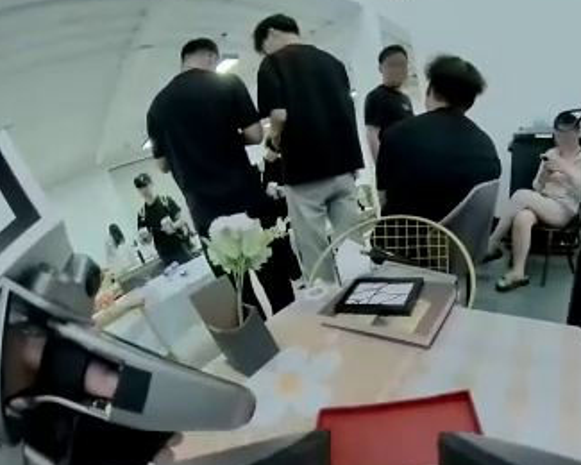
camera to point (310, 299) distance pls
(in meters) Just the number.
0.603
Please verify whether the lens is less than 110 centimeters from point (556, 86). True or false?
false
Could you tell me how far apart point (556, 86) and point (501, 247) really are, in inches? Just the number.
73.5
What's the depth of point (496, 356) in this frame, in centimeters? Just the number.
27.3
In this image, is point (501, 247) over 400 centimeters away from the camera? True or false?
false
